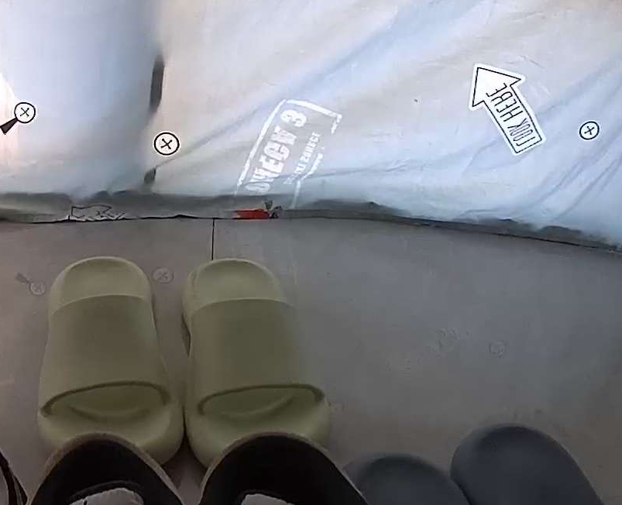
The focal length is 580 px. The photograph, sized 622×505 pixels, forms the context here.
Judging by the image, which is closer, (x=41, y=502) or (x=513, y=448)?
(x=41, y=502)

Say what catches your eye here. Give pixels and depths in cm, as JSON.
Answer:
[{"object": "printed translucent plastic sheet", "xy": [346, 38], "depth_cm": 62.4}]

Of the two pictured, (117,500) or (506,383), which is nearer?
(117,500)

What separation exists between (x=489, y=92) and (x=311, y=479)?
522 mm

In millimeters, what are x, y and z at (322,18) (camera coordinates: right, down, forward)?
(2, -260, 608)

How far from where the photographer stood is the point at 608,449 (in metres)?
0.453

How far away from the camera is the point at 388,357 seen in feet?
1.719

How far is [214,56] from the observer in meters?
0.617

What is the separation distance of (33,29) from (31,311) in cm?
30.6

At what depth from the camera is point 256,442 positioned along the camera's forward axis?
1.032 ft

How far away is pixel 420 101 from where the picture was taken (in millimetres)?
666

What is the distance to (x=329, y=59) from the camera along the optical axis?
2.085 ft

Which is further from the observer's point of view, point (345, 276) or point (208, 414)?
point (345, 276)

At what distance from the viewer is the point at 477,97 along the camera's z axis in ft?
2.168

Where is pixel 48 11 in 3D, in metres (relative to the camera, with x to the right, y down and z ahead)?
(-0.293, -0.272, 0.547)

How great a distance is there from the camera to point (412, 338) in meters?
0.556

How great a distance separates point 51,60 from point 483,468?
60.5cm

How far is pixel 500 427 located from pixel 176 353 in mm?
282
